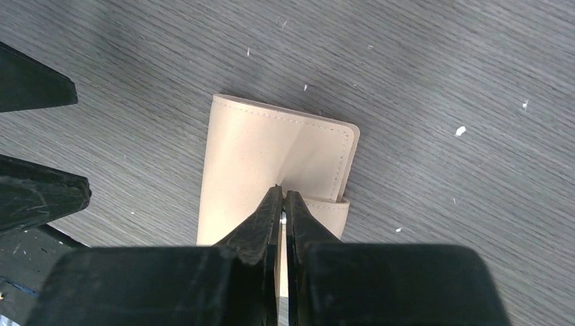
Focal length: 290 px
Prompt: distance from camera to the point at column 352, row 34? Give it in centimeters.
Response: about 14.0 cm

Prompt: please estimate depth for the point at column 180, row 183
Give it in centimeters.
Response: about 18.1 cm

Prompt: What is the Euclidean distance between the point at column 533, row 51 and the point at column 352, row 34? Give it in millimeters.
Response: about 80 mm

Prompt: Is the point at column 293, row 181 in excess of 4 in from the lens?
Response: yes

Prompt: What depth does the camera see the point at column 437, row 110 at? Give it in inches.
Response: about 5.7 in

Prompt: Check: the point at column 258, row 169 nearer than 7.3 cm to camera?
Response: no

